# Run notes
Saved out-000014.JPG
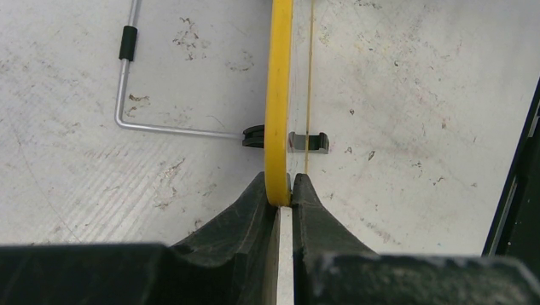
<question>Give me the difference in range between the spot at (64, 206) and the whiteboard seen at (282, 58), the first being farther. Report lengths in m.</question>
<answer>0.171 m</answer>
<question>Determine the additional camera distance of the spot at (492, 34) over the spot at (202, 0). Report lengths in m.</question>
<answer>0.092 m</answer>
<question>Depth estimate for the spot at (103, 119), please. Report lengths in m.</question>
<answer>0.284 m</answer>
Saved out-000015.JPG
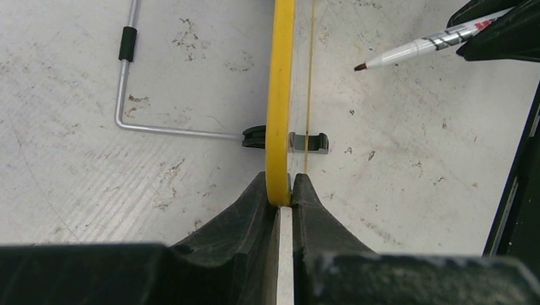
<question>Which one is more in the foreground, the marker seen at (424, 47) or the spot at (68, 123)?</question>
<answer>the marker seen at (424, 47)</answer>
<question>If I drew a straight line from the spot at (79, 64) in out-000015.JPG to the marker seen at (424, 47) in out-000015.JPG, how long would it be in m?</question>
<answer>0.246 m</answer>
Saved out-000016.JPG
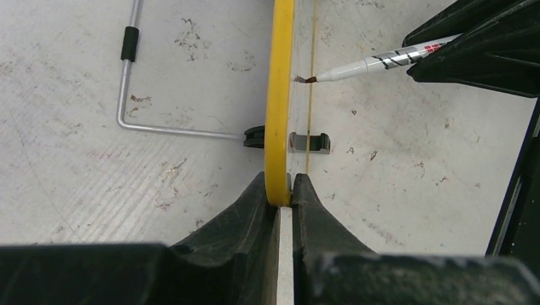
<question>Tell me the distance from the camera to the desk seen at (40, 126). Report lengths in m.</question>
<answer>0.272 m</answer>
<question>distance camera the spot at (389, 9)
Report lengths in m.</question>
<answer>0.371 m</answer>
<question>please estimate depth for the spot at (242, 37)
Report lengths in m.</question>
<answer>0.323 m</answer>
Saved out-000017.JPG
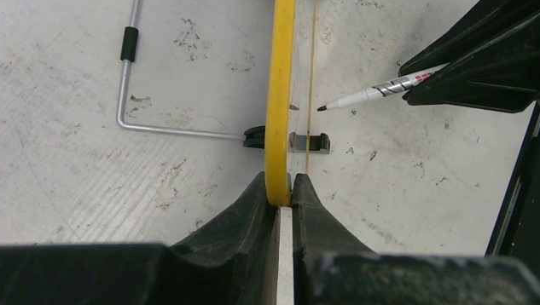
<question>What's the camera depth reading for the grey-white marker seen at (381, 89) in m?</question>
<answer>0.243 m</answer>
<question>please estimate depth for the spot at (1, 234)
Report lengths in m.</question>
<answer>0.257 m</answer>
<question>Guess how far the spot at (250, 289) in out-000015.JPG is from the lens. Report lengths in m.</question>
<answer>0.072 m</answer>
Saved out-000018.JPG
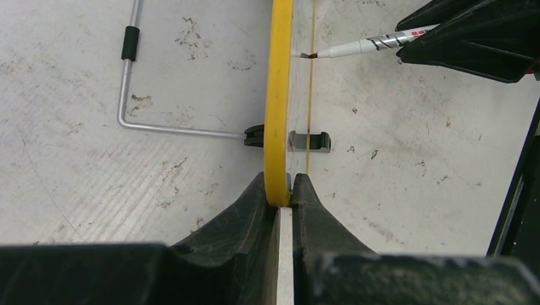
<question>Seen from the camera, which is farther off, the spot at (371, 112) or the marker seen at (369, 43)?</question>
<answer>the spot at (371, 112)</answer>
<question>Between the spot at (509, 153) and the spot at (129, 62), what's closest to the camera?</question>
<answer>the spot at (129, 62)</answer>
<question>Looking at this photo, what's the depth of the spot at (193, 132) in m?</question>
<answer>0.298 m</answer>
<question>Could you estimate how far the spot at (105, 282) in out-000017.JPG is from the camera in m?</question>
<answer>0.034 m</answer>
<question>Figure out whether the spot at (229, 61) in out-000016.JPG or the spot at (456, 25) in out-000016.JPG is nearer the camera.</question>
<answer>the spot at (456, 25) in out-000016.JPG</answer>
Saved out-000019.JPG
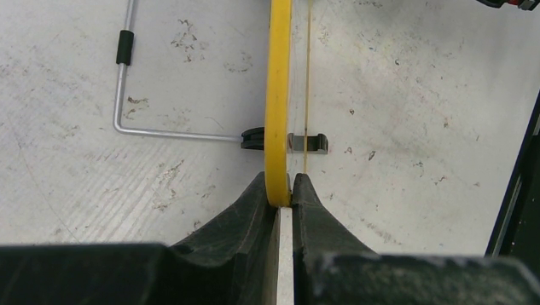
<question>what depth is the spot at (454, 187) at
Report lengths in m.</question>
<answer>0.358 m</answer>
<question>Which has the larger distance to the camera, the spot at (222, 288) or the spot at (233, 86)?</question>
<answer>the spot at (233, 86)</answer>
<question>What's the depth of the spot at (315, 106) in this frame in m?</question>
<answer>0.332 m</answer>
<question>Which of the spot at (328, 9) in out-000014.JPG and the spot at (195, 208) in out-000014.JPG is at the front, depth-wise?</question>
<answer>the spot at (195, 208) in out-000014.JPG</answer>
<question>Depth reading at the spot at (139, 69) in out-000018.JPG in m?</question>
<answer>0.296 m</answer>
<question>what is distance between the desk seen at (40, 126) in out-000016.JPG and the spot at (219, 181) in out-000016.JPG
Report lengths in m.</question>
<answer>0.133 m</answer>
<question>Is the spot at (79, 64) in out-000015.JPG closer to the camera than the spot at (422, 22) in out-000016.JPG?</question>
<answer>yep</answer>
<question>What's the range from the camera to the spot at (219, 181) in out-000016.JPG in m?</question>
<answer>0.299 m</answer>
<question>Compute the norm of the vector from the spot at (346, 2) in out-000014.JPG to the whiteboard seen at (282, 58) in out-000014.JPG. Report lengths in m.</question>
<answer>0.301 m</answer>
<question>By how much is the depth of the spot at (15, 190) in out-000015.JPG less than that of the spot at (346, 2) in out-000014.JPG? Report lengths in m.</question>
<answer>0.097 m</answer>
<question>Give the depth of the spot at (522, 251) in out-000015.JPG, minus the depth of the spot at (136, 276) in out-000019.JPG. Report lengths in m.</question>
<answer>0.338 m</answer>
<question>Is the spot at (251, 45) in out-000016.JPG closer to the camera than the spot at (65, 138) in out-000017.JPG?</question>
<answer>nope</answer>
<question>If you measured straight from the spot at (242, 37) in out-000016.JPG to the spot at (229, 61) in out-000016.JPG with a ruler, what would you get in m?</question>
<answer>0.026 m</answer>
